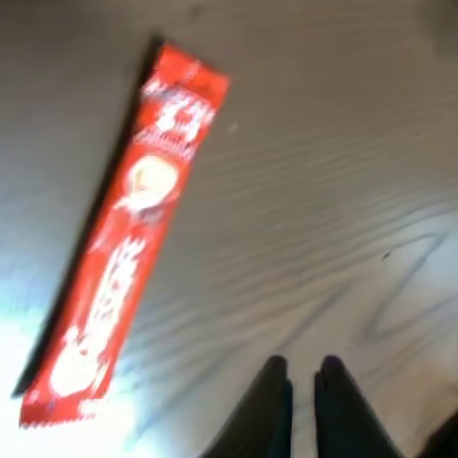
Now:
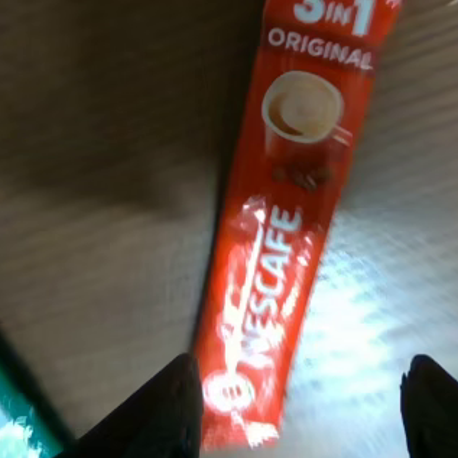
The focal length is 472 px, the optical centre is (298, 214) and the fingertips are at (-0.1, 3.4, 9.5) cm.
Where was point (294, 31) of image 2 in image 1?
[154, 134]
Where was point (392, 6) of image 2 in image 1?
[207, 127]
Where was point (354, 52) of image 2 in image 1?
[186, 150]
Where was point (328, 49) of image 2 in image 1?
[172, 147]
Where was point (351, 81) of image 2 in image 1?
[182, 165]
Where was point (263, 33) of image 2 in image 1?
[134, 131]
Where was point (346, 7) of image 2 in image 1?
[185, 125]
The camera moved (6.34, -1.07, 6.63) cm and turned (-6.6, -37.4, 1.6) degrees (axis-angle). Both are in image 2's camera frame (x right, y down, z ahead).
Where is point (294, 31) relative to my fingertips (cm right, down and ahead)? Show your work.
Same point in image 1: (154, 134)
Lens distortion: small
With the camera's turn undone = (154, 134) rotated by (6.6, 37.4, -1.6) degrees = (471, 72)
Disparity in x = 471 − 294 = 177 px
Pixels from centre = 471 − 298 = 173 px
Depth = (focal length × move right − pixels from centre × move ahead) ÷ disparity = (472 × 6.34 − 173 × 6.63) ÷ 177 = (2992.48 − 1146.99) ÷ 177 = 1845.49 ÷ 177 = 10.4 cm
Right of the camera = (x − centre x) × depth ÷ focal length = (294 − 298) × 10.4 ÷ 472 = -0.1 cm
Down from the camera = (y − centre y) × depth ÷ focal length = (31 − 214) × 10.4 ÷ 472 = -4.0 cm
From the fingertips = (right, down, depth) − fingertips = (-0.1, -4.0, 10.4) − (-0.1, 3.4, 9.5) = (0.0, -7.4, 0.9) cm
Between the fingers? no
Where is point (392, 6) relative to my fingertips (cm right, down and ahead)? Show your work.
Same point in image 1: (207, 127)
Lens distortion: small
With the camera's turn undone = (207, 127) rotated by (6.6, 37.4, -1.6) degrees = (532, 54)
Disparity in x = 532 − 392 = 140 px
Pixels from centre = 532 − 298 = 234 px
Depth = (focal length × move right − pixels from centre × move ahead) ÷ disparity = (472 × 6.34 − 234 × 6.63) ÷ 140 = (2992.48 − 1551.42) ÷ 140 = 1441.06 ÷ 140 = 10.3 cm
Right of the camera = (x − centre x) × depth ÷ focal length = (392 − 298) × 10.3 ÷ 472 = 2.1 cm
Down from the camera = (y − centre y) × depth ÷ focal length = (6 − 214) × 10.3 ÷ 472 = -4.5 cm
From the fingertips = (right, down, depth) − fingertips = (2.1, -4.5, 10.3) − (-0.1, 3.4, 9.5) = (2.2, -7.9, 0.8) cm
Between the fingers? no
